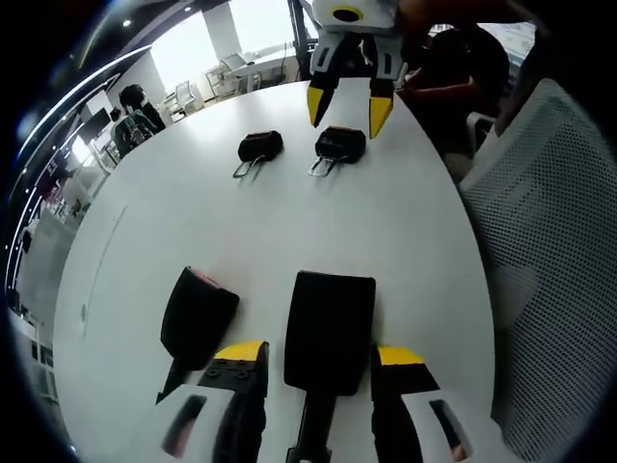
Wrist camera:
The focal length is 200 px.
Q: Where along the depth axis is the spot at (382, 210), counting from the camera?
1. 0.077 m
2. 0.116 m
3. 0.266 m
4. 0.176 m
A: 4
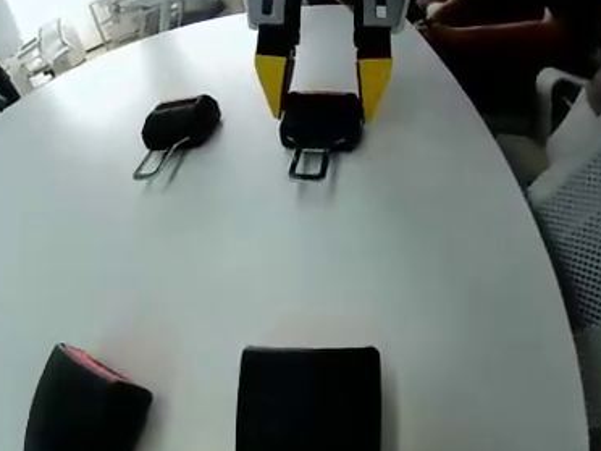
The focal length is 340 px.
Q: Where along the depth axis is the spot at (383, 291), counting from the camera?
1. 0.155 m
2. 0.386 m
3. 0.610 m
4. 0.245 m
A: 1
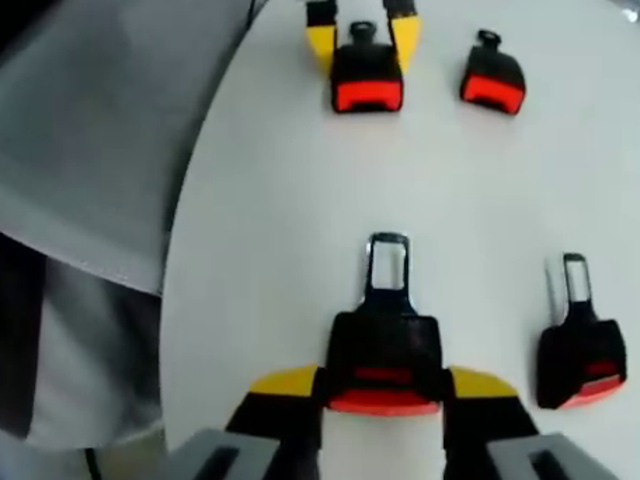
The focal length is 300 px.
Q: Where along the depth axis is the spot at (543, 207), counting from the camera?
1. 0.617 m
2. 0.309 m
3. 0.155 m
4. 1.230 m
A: 3
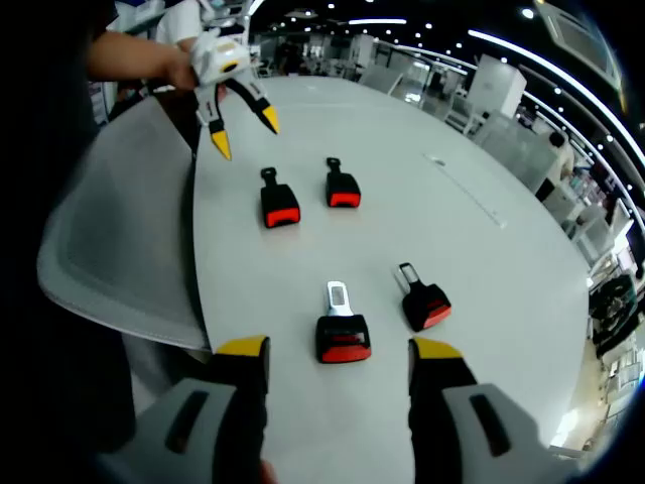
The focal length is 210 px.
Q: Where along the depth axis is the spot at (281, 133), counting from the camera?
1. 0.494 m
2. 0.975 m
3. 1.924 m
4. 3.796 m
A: 1
